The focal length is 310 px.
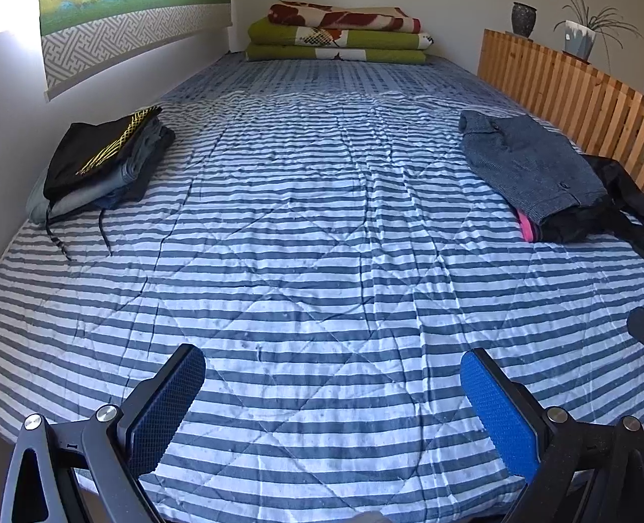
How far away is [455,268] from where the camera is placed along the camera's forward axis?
1.116ft

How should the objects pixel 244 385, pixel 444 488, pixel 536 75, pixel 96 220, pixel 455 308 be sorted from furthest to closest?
pixel 536 75 → pixel 96 220 → pixel 455 308 → pixel 244 385 → pixel 444 488

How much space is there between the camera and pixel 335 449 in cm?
21.3

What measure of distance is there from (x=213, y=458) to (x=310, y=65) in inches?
53.76

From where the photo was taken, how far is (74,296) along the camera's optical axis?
31.2 centimetres

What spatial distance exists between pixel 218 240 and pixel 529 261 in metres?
0.405

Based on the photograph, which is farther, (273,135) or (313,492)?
(273,135)

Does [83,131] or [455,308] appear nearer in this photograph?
[455,308]

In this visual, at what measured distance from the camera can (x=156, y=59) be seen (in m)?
0.798

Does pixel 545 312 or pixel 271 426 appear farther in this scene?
pixel 545 312

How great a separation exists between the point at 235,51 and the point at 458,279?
1934 mm

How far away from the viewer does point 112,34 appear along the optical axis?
1.739 feet

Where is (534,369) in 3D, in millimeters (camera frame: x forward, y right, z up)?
(246, 212, -110)

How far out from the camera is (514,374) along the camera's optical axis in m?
0.246

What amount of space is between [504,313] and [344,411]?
0.651 ft

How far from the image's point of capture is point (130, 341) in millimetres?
275

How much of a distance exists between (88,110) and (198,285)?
2.152ft

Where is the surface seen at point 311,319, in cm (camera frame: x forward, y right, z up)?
(29.5, -1.0, -5.6)

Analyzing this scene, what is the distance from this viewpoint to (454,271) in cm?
33.7

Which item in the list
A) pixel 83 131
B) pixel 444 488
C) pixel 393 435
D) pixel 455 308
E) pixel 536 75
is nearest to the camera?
pixel 444 488

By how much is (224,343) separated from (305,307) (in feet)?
0.289

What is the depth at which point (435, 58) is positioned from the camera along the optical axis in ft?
4.757

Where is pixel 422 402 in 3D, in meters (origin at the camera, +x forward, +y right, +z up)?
(0.237, 0.085, -0.121)
